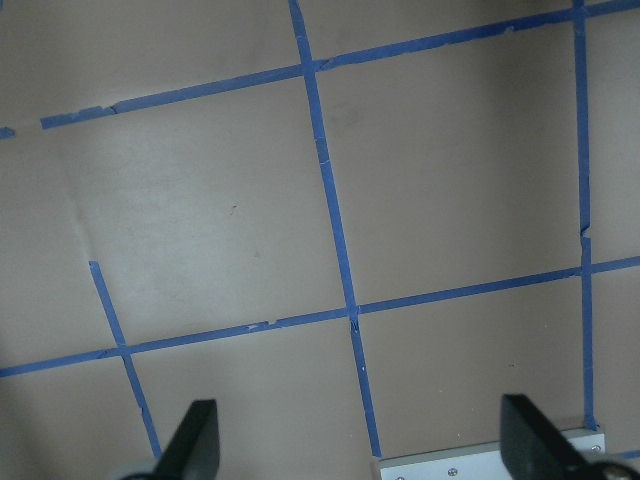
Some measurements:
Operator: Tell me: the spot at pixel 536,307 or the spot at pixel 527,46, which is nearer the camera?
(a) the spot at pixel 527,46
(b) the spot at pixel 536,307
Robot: (a) the spot at pixel 527,46
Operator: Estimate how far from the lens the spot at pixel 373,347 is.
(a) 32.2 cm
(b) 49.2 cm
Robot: (b) 49.2 cm
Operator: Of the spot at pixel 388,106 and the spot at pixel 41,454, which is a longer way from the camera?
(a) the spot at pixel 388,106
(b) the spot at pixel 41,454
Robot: (b) the spot at pixel 41,454
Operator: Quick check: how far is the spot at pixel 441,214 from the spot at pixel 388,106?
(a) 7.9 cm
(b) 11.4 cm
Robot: (b) 11.4 cm
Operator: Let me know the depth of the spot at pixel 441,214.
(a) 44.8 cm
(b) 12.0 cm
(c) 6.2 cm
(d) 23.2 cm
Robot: (a) 44.8 cm
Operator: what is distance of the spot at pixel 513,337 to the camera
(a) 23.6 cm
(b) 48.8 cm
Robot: (b) 48.8 cm
